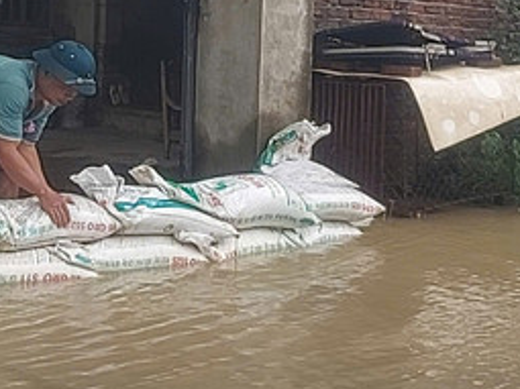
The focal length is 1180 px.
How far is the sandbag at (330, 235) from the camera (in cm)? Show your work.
Edge pixels: (294, 239), (360, 228)
Physical span ~ 36.9 cm
Apparent span = sqrt((360 - 294)**2 + (239 - 228)**2) = 67 px
Depth = focal length * physical span / apparent span = 1180 * 36.9 / 67 = 649.9 cm
